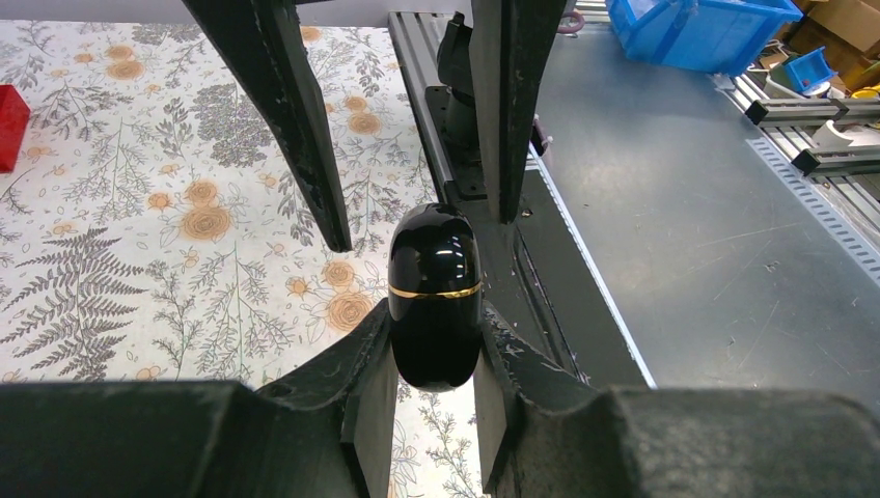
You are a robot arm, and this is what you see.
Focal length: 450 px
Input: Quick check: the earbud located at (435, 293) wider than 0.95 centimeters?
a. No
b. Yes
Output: b.
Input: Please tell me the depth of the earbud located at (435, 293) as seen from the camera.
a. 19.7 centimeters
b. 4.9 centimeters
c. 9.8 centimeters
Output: c.
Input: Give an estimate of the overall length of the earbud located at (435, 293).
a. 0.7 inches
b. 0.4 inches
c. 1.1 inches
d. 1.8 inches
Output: d.
